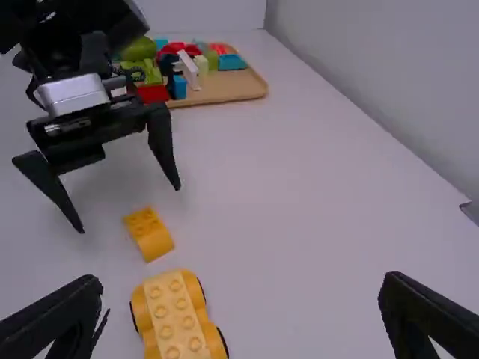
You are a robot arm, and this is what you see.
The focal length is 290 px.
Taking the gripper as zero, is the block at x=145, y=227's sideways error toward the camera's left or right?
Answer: Left.
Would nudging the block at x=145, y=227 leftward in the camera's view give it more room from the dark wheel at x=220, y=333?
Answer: Yes.
